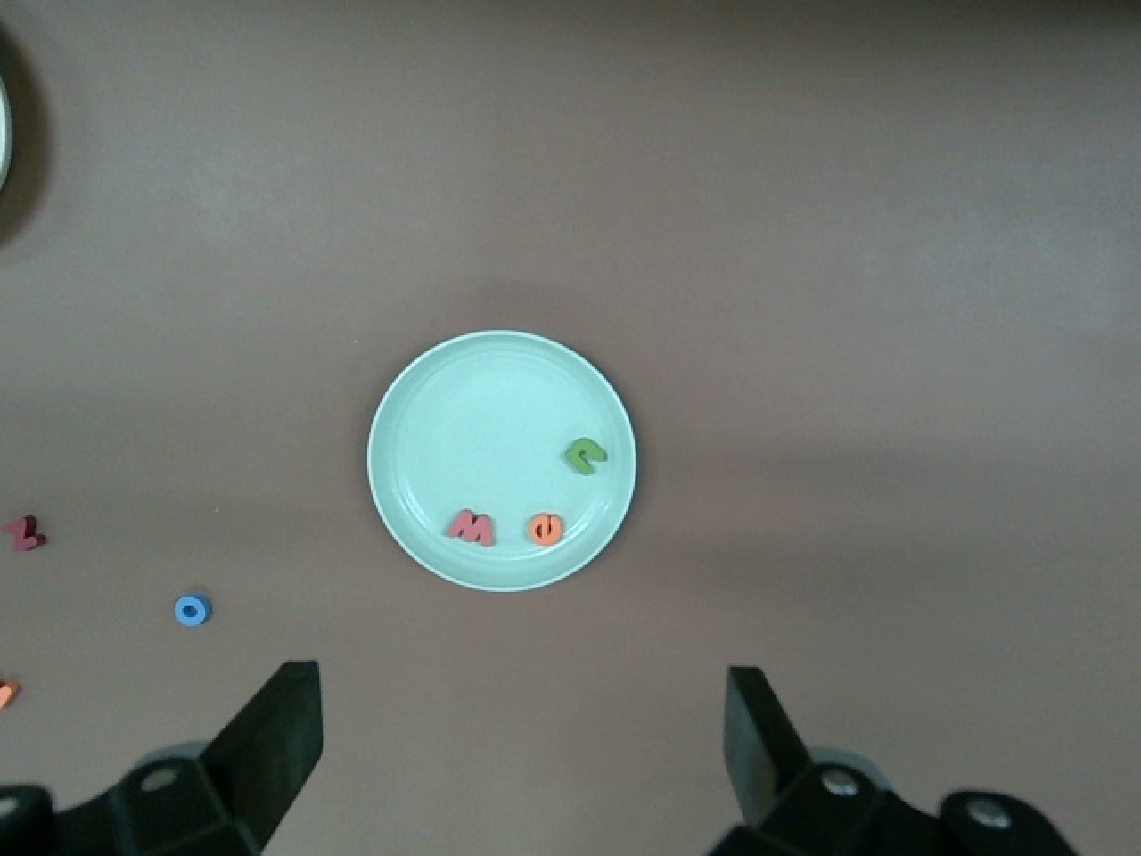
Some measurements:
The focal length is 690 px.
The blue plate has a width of 198 millimeters.
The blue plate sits 523 millimeters from the camera.
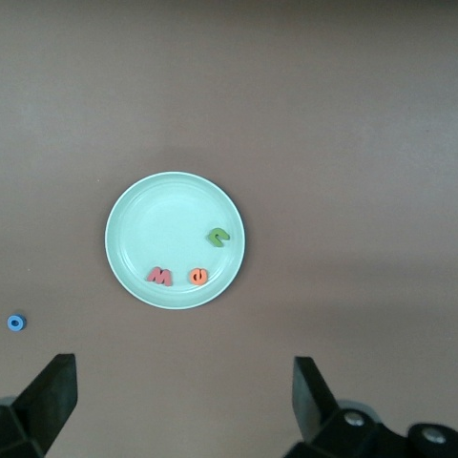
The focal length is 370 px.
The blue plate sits 538 millimeters from the camera.
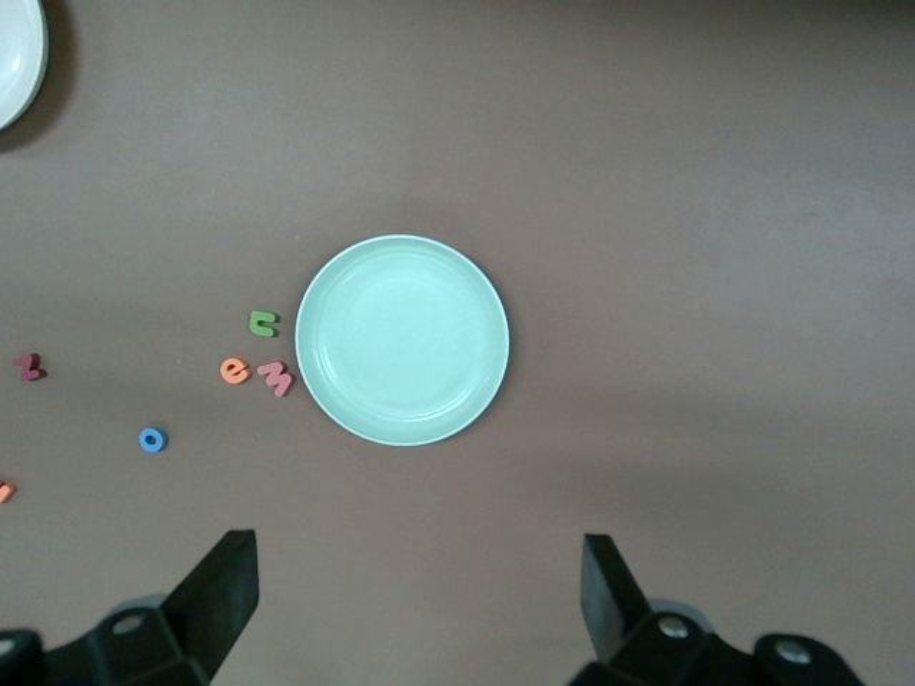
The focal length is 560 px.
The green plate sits 530 millimeters from the camera.
